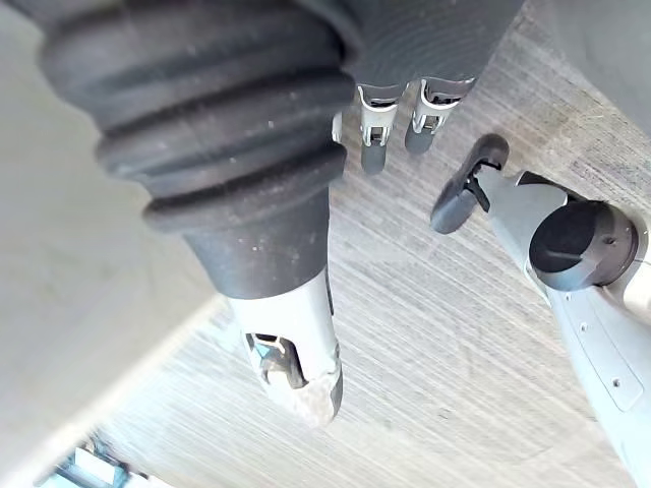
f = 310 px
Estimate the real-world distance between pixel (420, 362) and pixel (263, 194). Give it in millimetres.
roughly 801mm

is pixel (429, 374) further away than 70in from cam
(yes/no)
No.

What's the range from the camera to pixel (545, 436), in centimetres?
Maybe 77.5cm.

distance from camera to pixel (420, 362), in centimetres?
Roughly 77.5cm from the viewpoint.

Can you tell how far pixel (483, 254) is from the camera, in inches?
About 24.4in from the camera.

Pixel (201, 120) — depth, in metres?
Roughly 0.068m from the viewpoint.

